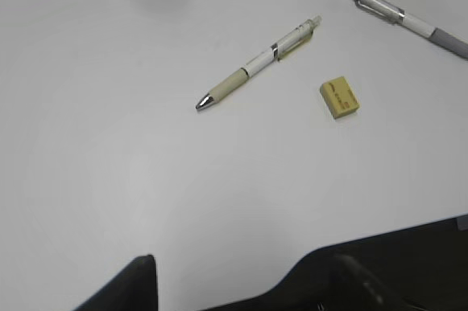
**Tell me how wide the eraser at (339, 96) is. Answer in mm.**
About 24 mm.

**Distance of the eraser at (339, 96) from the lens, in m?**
About 0.341 m.

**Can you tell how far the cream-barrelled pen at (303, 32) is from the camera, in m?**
About 0.360 m.

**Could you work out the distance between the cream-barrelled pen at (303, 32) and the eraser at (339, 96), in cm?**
About 7.1 cm.

